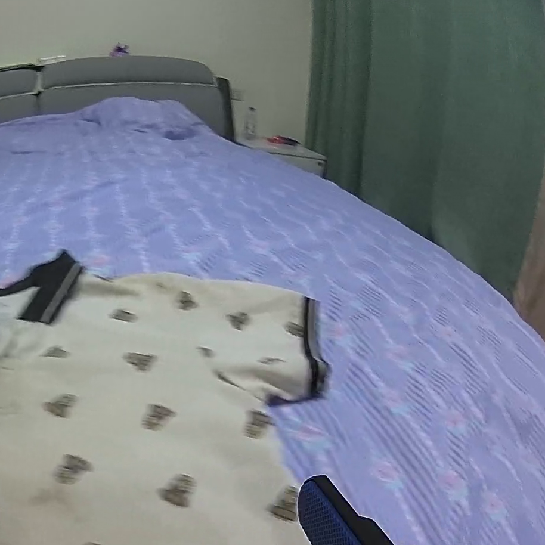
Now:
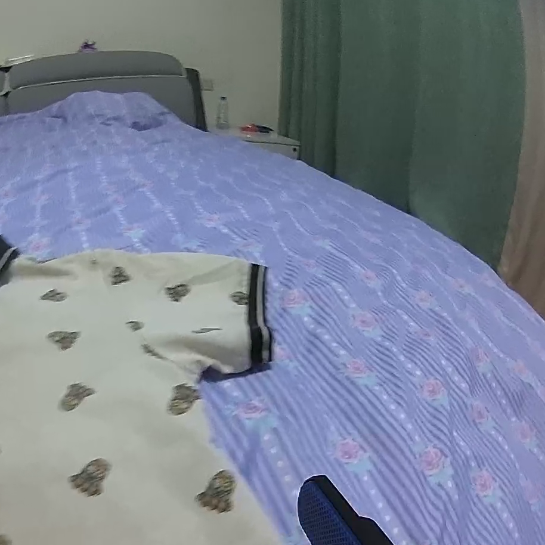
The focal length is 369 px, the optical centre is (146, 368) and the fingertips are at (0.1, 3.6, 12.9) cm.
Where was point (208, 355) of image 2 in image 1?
[272, 383]
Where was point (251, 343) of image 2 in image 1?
[310, 376]
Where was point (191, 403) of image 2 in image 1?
[263, 427]
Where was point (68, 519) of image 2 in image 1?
[157, 528]
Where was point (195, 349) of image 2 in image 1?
[261, 377]
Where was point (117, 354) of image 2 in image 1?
[192, 378]
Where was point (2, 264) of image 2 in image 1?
[70, 279]
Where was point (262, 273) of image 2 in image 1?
[313, 307]
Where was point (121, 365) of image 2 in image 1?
[197, 389]
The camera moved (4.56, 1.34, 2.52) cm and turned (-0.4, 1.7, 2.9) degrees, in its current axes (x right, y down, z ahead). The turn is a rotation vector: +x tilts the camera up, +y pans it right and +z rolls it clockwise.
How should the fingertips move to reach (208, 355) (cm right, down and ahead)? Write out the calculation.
In image 1: (272, 383)
Lens distortion: too large to triangulate
Depth by eye: about 24.1 cm
Right of the camera = (x - centre x) * depth / focal length = (208 - 146) * 24.1 / 369 = 4.0 cm
Down from the camera = (y - centre y) * depth / focal length = (355 - 368) * 24.1 / 369 = -0.8 cm
Offset = (right, down, depth) - fingertips = (4.0, -0.8, 24.1) - (0.1, 3.6, 12.9) = (3.9, -4.4, 11.2) cm
If I closed now, would that point be between the fingertips? no
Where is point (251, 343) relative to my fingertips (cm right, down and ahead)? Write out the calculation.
In image 1: (310, 376)
Lens distortion: too large to triangulate
Depth by eye: about 23.2 cm
Right of the camera: about 6.8 cm
Down from the camera: about -1.6 cm
Offset = (right, down, depth) - fingertips = (6.8, -1.6, 23.2) - (0.1, 3.6, 12.9) = (6.7, -5.2, 10.3) cm
If I closed now, would that point be between the fingertips? no
